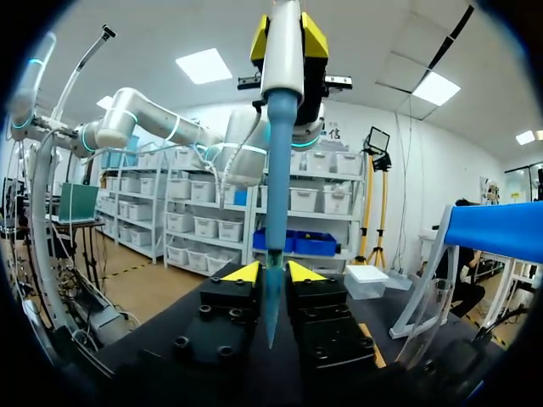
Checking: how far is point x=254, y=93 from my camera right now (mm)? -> 2364 millimetres
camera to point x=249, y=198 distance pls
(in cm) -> 186.1 centimetres
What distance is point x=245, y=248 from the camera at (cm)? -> 184.1 centimetres
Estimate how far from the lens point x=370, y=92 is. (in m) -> 1.904 metres
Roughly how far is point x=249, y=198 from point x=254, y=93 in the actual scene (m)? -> 1.663 metres
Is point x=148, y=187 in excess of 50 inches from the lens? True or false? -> true
